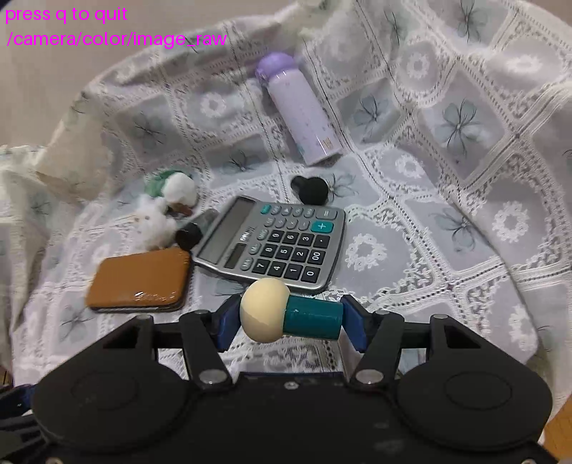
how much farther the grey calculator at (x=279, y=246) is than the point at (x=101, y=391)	23.2 cm.
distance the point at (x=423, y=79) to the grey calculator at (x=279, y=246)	30.6 cm.
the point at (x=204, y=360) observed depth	6.2 cm.
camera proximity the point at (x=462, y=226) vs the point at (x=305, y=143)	The point at (x=462, y=226).
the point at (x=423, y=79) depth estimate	29.9 cm.
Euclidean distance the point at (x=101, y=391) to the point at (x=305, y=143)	38.4 cm.
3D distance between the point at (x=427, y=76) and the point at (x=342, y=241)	26.7 cm.
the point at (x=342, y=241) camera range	27.3 cm.
